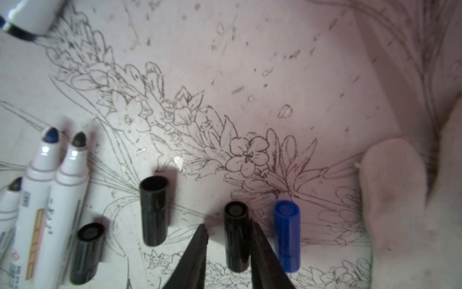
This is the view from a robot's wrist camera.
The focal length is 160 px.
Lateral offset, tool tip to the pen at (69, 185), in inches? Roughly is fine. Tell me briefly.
Taken left-right from the claw, the pen at (69, 185) is located 3 in to the left.

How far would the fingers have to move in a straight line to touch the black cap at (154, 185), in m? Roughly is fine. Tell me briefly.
The distance separating the black cap at (154, 185) from the fingertips is 0.05 m.

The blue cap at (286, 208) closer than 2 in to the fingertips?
Yes

